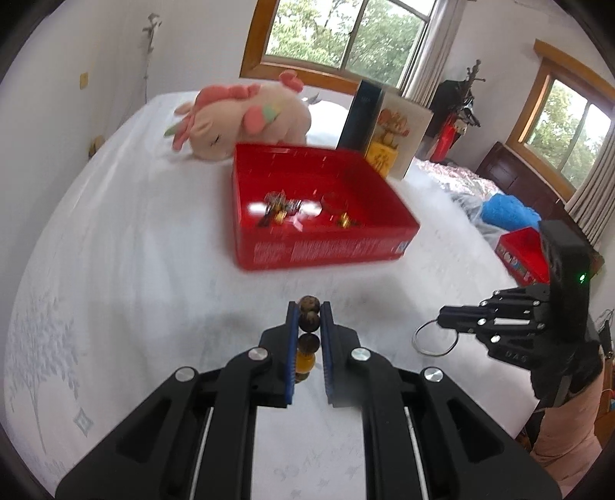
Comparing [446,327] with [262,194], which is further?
[262,194]

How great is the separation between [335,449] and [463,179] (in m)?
2.416

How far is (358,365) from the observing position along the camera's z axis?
0.228 ft

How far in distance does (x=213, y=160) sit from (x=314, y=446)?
492mm

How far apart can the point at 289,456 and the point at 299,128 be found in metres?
0.556

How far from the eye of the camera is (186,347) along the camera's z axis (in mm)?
199

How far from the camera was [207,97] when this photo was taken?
0.334 m

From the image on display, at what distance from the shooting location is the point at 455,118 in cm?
184.7

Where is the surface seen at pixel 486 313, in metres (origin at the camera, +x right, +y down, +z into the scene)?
(0.173, 0.061, 0.175)

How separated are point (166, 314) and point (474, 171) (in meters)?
3.157

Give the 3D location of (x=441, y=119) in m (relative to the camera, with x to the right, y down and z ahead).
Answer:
(1.427, -1.397, 1.942)

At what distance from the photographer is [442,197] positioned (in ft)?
1.896

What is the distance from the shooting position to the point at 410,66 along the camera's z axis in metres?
1.643

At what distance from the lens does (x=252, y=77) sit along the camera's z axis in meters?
1.413

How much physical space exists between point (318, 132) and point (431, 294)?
1.927ft

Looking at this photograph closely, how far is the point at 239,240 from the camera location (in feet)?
0.815

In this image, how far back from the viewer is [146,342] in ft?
0.615

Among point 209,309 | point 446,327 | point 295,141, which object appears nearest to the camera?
point 446,327

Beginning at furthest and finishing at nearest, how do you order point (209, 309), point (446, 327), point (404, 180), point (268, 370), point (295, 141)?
point (404, 180)
point (295, 141)
point (209, 309)
point (446, 327)
point (268, 370)

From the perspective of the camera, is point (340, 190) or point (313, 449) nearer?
point (313, 449)

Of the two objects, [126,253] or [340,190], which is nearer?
[126,253]

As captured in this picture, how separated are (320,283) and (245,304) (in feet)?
0.317

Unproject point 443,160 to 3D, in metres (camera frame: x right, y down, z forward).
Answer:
(1.514, -0.995, 2.187)
